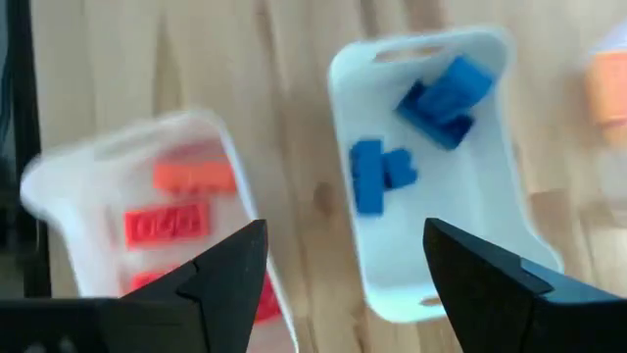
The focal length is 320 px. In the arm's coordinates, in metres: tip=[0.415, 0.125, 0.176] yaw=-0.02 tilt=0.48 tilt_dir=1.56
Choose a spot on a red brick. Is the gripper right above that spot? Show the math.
Red brick: pixel (147, 216)
Going straight down, the gripper lands at: (330, 222)
Gap right in the image ~ -0.158 m
Gap up in the image ~ 0.005 m
Image right, in the arm's axes = (cos(yaw), sin(yaw)) = (cos(-0.02), sin(-0.02)) = (1.000, -0.020)
Image up, in the arm's axes = (-sin(yaw), cos(yaw)) = (0.020, 1.000)
Move = gap right * image right + gap up * image up = -0.158 * (1.000, -0.020) + 0.005 * (0.020, 1.000) = (-0.158, 0.008) m
New position = tip + move = (0.415, 0.125) + (-0.158, 0.008) = (0.257, 0.133) m
Distance to move = sqrt((-0.158)**2 + 0.008**2) = 0.158 m
Lined up (within 0.02 m)? 0.158 >= 0.02, so no
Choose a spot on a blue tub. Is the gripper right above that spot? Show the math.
Blue tub: pixel (430, 147)
Going straight down, the gripper lands at: (330, 222)
Gap right in the image ~ 0.093 m
Gap up in the image ~ 0.070 m
Image right, in the arm's axes = (cos(yaw), sin(yaw)) = (cos(-0.02), sin(-0.02)) = (1.000, -0.020)
Image up, in the arm's axes = (-sin(yaw), cos(yaw)) = (0.020, 1.000)
Move = gap right * image right + gap up * image up = 0.093 * (1.000, -0.020) + 0.070 * (0.020, 1.000) = (0.094, 0.068) m
New position = tip + move = (0.415, 0.125) + (0.094, 0.068) = (0.509, 0.193) m
Distance to move = sqrt(0.094**2 + 0.068**2) = 0.116 m
Lined up (within 0.02 m)? 0.116 >= 0.02, so no
